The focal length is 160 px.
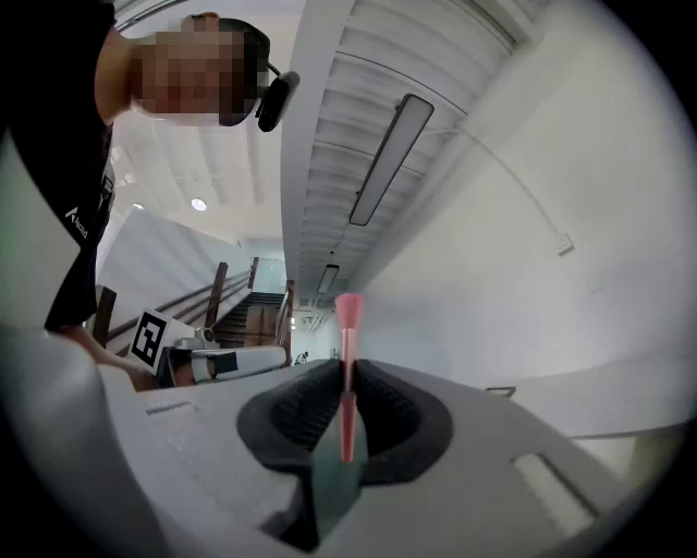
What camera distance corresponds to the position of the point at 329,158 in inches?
56.15

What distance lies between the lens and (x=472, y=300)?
1026 millimetres

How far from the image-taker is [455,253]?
1.20 metres

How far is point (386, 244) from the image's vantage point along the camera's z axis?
240.9 centimetres

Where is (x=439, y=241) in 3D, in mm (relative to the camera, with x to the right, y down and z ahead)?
(834, -337, 1383)

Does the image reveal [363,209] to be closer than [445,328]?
No

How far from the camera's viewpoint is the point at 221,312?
2984 mm

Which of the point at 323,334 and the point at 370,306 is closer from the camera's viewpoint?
the point at 370,306

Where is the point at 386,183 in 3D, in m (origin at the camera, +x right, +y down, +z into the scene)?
(0.323, -0.818, 1.293)

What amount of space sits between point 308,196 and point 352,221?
649 mm

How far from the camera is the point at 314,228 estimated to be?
2.35 metres

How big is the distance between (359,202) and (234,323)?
3444mm

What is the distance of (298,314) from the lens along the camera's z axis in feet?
15.76

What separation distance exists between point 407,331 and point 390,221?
5.009 ft

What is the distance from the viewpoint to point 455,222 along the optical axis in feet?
3.93

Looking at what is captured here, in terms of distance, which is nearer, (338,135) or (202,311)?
(338,135)

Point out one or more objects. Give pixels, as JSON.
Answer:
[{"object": "stick", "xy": [350, 359]}]

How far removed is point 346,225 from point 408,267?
1.10 m
